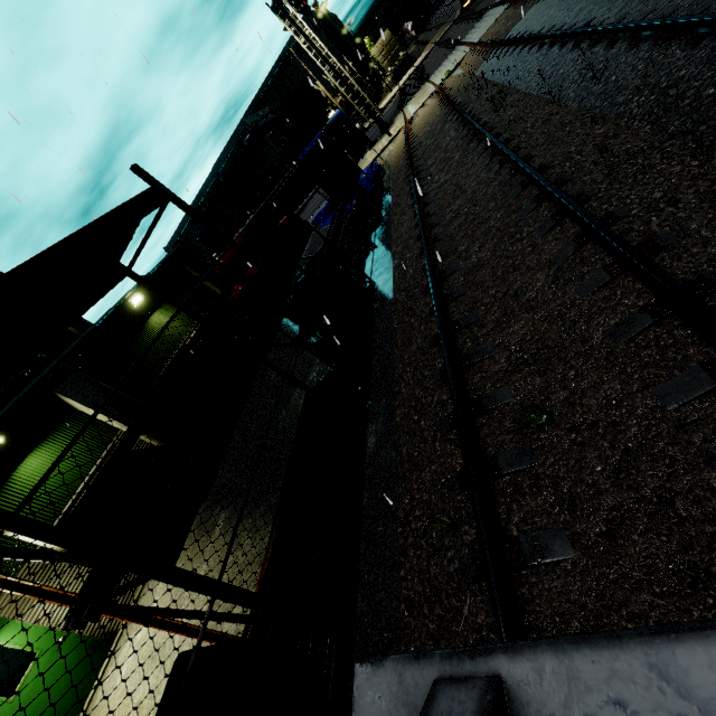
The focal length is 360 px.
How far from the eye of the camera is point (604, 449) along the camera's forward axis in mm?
2756

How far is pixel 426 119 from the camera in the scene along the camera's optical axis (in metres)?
15.5

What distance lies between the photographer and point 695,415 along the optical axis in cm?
244

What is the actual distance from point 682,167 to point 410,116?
1925 cm

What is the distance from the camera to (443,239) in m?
7.11

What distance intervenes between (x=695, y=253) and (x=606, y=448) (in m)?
1.90

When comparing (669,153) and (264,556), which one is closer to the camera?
(669,153)

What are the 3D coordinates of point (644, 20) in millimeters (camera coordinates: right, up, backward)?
(4477, 5263, -5586)

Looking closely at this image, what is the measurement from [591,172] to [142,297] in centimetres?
1478

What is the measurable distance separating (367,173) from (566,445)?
17865mm

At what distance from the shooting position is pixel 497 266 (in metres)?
5.21

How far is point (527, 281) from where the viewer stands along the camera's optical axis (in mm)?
4535

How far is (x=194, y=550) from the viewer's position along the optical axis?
8.10 metres

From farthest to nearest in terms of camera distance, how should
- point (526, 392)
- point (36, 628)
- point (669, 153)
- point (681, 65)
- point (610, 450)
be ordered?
point (36, 628) > point (681, 65) > point (669, 153) > point (526, 392) > point (610, 450)

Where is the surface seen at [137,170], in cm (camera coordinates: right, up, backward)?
(-315, 267, -510)

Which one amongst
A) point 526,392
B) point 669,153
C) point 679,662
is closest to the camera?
point 679,662

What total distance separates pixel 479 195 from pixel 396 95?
35311 millimetres

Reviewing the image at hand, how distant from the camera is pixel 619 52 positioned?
6094 millimetres

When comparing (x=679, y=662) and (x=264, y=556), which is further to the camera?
(x=264, y=556)

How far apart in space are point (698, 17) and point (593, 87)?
1704mm

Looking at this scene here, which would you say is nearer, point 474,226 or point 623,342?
point 623,342

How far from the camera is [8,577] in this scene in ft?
11.4

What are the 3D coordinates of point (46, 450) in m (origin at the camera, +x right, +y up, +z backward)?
(-8.25, -2.45, -9.48)
